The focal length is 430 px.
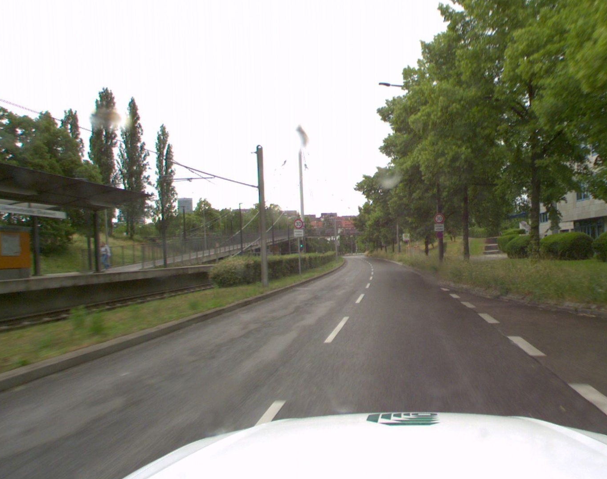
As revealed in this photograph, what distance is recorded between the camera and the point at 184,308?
39.9ft

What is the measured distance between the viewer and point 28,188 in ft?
56.3

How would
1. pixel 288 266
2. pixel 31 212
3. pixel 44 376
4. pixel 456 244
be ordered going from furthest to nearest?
1. pixel 456 244
2. pixel 288 266
3. pixel 31 212
4. pixel 44 376

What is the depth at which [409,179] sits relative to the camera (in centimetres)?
2109

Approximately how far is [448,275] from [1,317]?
16469mm

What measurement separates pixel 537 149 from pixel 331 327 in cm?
905

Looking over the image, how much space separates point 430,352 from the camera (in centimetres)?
647

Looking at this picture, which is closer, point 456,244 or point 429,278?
point 429,278

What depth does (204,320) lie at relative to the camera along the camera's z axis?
10803mm

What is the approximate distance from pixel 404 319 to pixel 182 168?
12058 mm

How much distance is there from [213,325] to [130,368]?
140 inches

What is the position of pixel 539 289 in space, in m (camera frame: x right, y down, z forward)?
(7.00, 1.46, 11.65)

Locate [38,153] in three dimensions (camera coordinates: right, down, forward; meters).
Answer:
(-26.47, -8.80, 52.37)

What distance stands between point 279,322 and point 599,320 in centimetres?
725

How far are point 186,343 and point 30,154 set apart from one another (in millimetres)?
51814

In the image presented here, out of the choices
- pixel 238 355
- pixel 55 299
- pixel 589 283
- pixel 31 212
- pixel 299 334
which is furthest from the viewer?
pixel 31 212

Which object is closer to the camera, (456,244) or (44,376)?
(44,376)

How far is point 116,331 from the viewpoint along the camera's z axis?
8768 mm

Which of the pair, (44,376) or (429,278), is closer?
(44,376)

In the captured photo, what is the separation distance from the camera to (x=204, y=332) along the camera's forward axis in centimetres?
925

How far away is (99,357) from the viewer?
23.9ft

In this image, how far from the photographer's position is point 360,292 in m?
17.5

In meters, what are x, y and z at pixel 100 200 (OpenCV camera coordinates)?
(-8.22, -1.59, 20.75)
